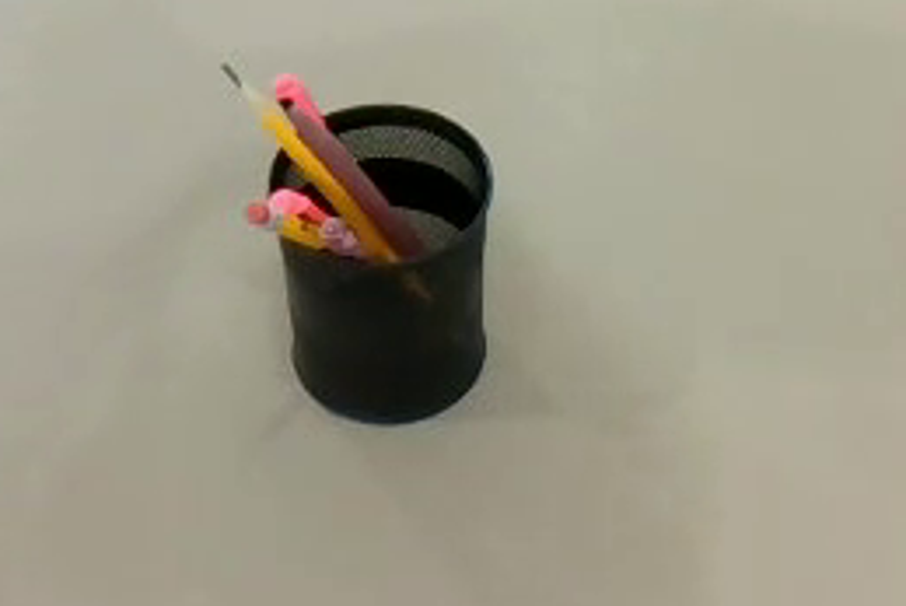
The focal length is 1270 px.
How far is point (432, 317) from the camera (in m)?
0.470
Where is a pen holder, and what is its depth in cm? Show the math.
Pixel: (390, 338)
Edge pixels: (377, 422), (391, 107)
Size in the image = sqrt((391 - 377)**2 + (422 - 107)**2) = 315 px
Real size ~ 12.5 cm
Distance = focal length * real size / size in the image = 1270 * 12.5 / 315 = 50.4 cm
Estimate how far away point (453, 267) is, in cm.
45.4
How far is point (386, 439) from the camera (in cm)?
51.5
